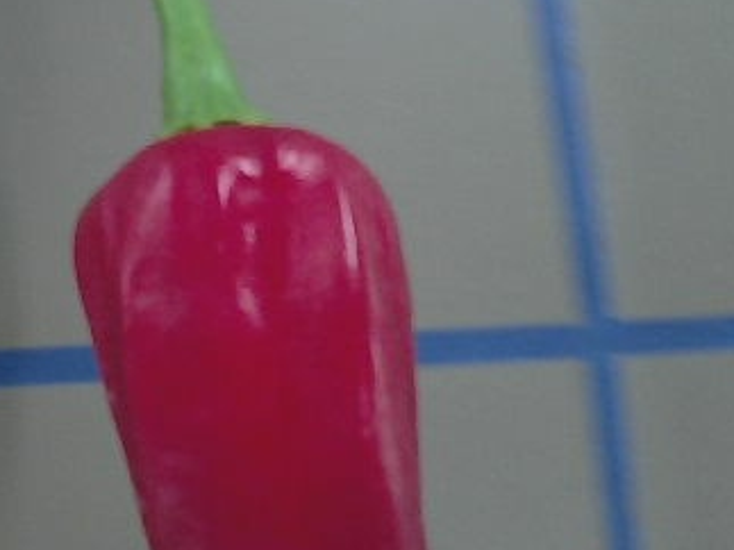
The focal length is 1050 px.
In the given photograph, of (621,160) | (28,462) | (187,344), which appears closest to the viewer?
(187,344)

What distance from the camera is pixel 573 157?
0.316 metres

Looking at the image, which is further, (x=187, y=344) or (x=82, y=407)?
(x=82, y=407)

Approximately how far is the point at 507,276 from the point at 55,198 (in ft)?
0.427

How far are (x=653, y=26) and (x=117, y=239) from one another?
24.6cm

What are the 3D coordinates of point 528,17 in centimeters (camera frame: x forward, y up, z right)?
(31.4, 7.6, 4.7)

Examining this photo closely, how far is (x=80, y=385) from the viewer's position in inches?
11.07

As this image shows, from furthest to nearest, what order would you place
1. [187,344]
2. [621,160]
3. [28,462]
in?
1. [621,160]
2. [28,462]
3. [187,344]

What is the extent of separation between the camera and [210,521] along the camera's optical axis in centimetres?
11.3

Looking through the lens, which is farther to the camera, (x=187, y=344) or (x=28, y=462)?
(x=28, y=462)

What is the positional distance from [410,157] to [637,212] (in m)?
0.070

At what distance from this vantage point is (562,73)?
0.316m

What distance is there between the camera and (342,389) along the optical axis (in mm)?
117

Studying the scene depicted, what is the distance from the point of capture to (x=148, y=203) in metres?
0.115

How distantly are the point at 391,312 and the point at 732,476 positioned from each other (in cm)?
20.2

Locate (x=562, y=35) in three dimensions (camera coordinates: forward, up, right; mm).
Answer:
(317, 71, 57)

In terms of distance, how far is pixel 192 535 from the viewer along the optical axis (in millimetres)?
114

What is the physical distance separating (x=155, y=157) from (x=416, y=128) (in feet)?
0.635

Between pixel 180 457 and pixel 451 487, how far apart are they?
20.1 centimetres

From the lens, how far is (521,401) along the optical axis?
1.021 ft

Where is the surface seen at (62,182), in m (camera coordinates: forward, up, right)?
(0.281, 0.025, -0.083)

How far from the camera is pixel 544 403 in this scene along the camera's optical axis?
0.313 m
